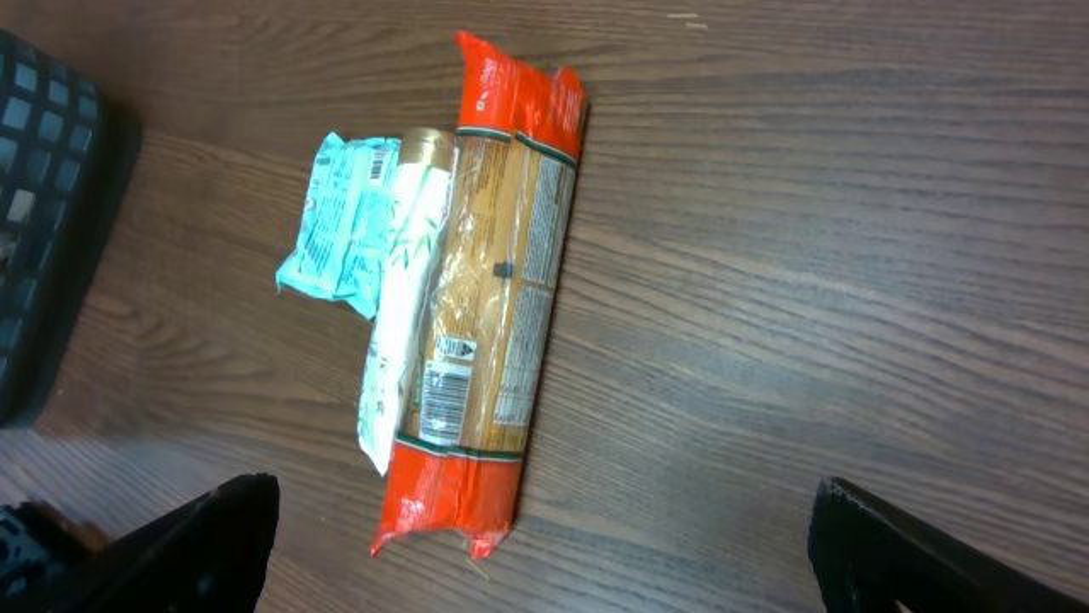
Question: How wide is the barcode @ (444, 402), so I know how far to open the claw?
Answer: 0.023 metres

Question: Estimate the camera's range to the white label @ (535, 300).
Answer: 0.330 metres

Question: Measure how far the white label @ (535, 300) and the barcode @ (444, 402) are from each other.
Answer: 0.079 metres

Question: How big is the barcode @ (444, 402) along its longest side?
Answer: 0.043 metres

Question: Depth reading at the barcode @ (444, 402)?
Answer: 0.304 metres

